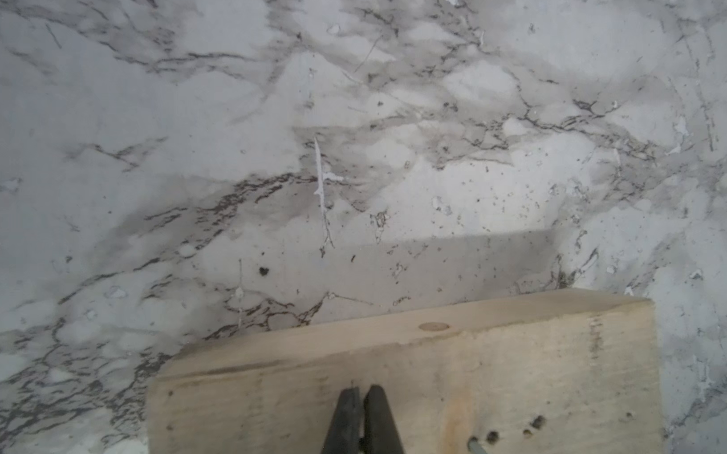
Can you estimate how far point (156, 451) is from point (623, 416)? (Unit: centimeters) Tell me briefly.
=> Measured in 3D, the distance from point (623, 416) to point (156, 451) is 15.5 cm.
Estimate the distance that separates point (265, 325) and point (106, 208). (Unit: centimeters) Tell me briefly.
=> Point (106, 208) lies at a distance from point (265, 325) of about 6.4 cm.
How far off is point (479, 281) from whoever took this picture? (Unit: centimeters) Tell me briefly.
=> The estimated depth of point (479, 281) from the camera is 13.6 cm.
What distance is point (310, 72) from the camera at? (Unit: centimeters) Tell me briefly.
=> Point (310, 72) is at a depth of 11.3 cm.
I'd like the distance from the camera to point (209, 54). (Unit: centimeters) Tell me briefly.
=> Point (209, 54) appears at a camera distance of 10.3 cm.
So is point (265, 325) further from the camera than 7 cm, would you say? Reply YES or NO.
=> YES
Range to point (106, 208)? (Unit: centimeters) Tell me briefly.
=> From the viewpoint of this photo, point (106, 208) is 9.7 cm away.
